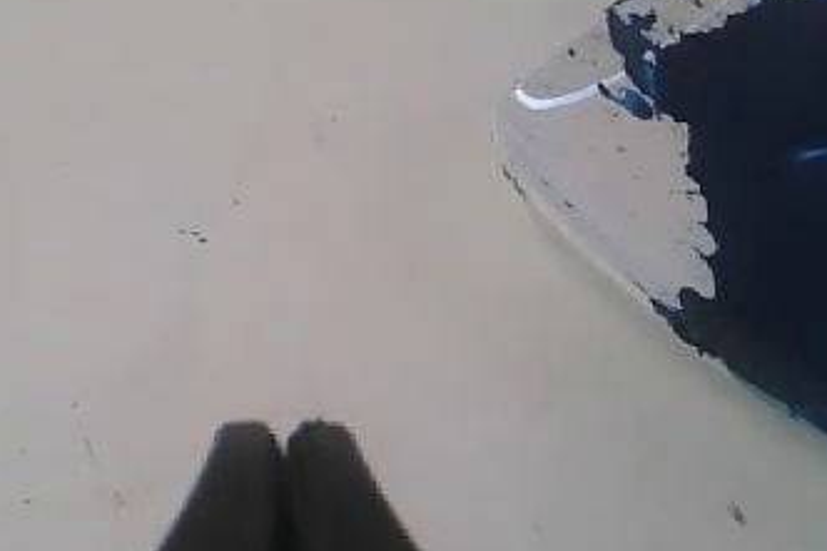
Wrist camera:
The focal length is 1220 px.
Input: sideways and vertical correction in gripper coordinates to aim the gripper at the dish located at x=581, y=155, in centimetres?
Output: 8 to the right, 3 down
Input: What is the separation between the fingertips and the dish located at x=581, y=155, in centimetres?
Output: 21
